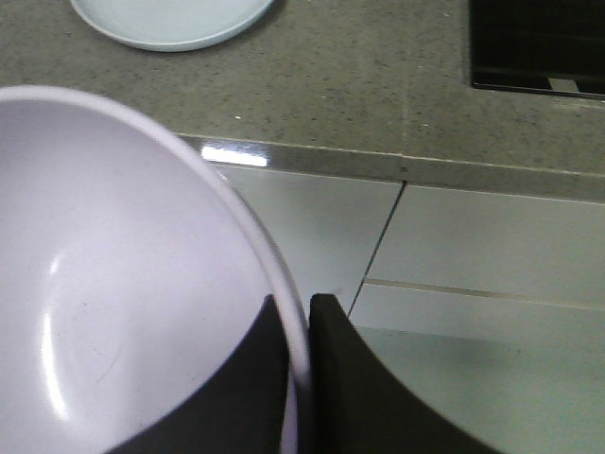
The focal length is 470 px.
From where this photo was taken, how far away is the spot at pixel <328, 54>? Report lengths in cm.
The camera is 50.3 cm from the spot at pixel <328, 54>.
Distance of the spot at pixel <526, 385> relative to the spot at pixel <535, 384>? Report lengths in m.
Straight line: 0.022 m.
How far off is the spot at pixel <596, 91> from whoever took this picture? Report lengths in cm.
It's roughly 49.0 cm from the lens.
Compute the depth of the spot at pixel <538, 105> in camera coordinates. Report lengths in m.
The camera is 0.481 m from the spot at pixel <538, 105>.
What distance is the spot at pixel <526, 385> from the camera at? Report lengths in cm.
Estimated at 109.8 cm.
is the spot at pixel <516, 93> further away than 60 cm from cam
No.
